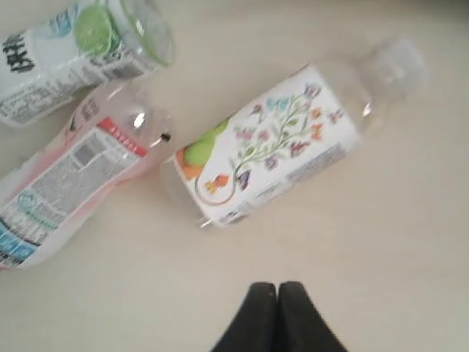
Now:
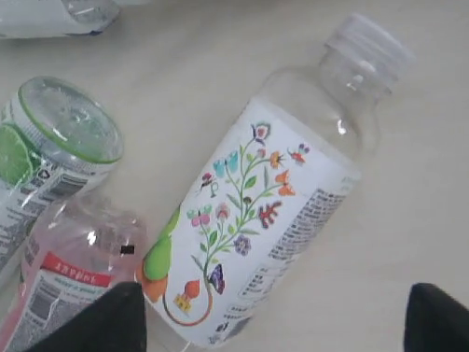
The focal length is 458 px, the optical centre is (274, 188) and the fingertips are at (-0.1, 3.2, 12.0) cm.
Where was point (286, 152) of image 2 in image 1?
[326, 112]
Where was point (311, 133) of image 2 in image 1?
[344, 105]
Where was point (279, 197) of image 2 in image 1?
[310, 139]
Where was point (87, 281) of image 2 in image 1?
[130, 148]
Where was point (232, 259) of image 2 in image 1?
[260, 170]
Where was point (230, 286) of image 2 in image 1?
[251, 187]
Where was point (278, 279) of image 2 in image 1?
[278, 196]
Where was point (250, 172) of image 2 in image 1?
[294, 115]
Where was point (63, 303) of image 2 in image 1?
[104, 158]
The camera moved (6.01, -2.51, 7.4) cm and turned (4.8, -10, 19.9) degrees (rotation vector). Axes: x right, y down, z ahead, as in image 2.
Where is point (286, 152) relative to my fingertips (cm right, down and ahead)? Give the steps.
Match in image 1: (326, 112)
Lens distortion: small
Without the rotation = (326, 112) rotated by (-4.8, 10, -19.9) degrees = (383, 121)
Shift in x = 383 − 286 = 97 px
Pixels from centre = 383 − 274 = 109 px
Depth = (focal length × move right − pixels from centre × move ahead) / shift = (458 × 6.01 − 109 × 7.4) / 97 = (2752.58 − 806.6) / 97 = 1945.98 / 97 = 20.1 cm
Right of the camera = (x − centre x) × depth / focal length = (286 − 274) × 20.1 / 458 = 0.5 cm
Down from the camera = (y − centre y) × depth / focal length = (152 − 188) × 20.1 / 458 = -1.6 cm
From the fingertips = (right, down, depth) − fingertips = (0.5, -1.6, 20.1) − (-0.1, 3.2, 12.0) = (0.6, -4.8, 8.1) cm
Would closing now pinch that exact spot? no
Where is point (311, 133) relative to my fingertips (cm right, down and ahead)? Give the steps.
Match in image 1: (344, 105)
Lens distortion: small
Without the rotation = (344, 105) rotated by (-4.8, 10, -19.9) degrees = (398, 108)
Shift in x = 398 − 311 = 87 px
Pixels from centre = 398 − 274 = 124 px
Depth = (focal length × move right − pixels from centre × move ahead) / shift = (458 × 6.01 − 124 × 7.4) / 87 = (2752.58 − 917.6) / 87 = 1834.98 / 87 = 21.1 cm
Right of the camera = (x − centre x) × depth / focal length = (311 − 274) × 21.1 / 458 = 1.7 cm
Down from the camera = (y − centre y) × depth / focal length = (133 − 188) × 21.1 / 458 = -2.5 cm
From the fingertips = (right, down, depth) − fingertips = (1.7, -2.5, 21.1) − (-0.1, 3.2, 12.0) = (1.8, -5.7, 9.1) cm
Would closing now pinch that exact spot? no
